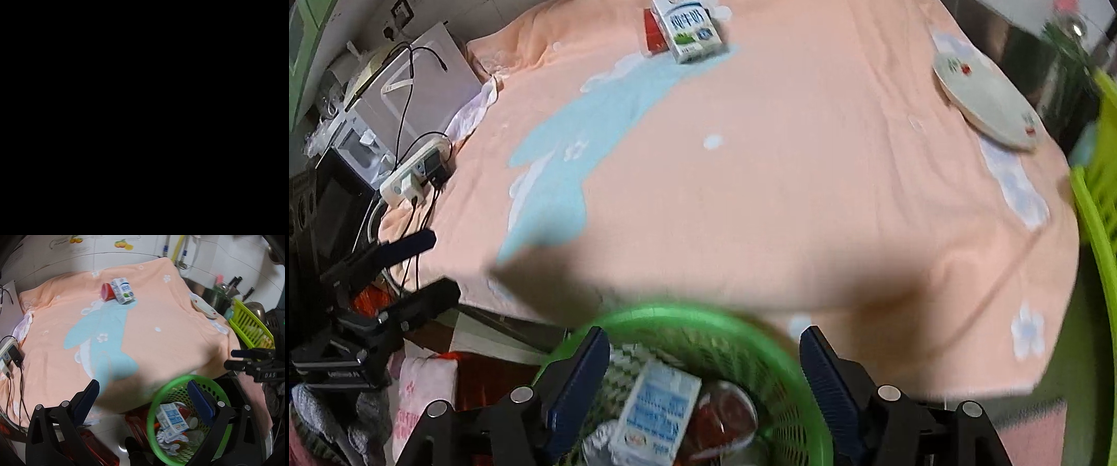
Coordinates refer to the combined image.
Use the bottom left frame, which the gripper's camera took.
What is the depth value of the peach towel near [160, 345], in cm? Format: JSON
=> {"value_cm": 30.0}
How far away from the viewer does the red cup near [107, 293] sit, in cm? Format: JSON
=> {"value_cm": 39.1}
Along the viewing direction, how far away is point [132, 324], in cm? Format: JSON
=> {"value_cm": 34.2}
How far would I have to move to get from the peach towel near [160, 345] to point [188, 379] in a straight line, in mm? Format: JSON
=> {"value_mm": 127}
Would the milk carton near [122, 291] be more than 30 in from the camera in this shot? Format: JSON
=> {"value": false}
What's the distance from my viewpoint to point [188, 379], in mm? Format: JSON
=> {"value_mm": 283}
